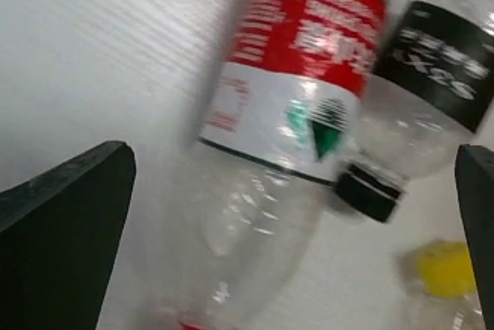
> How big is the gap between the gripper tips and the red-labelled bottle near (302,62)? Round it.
10 cm
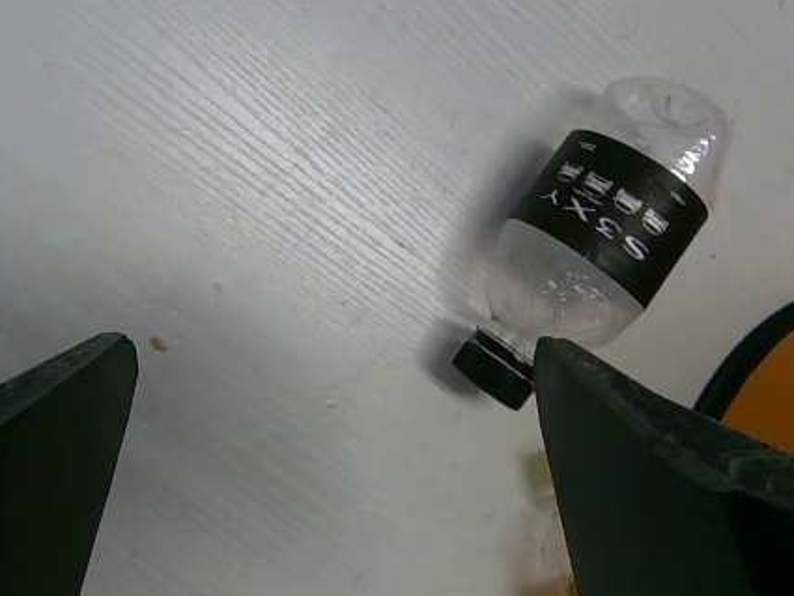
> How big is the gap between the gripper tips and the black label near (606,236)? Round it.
14 cm
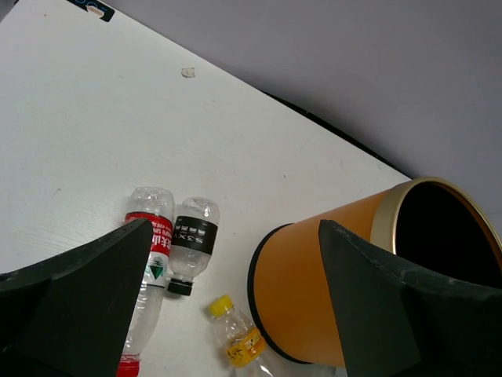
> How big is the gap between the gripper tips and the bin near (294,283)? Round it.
27 cm
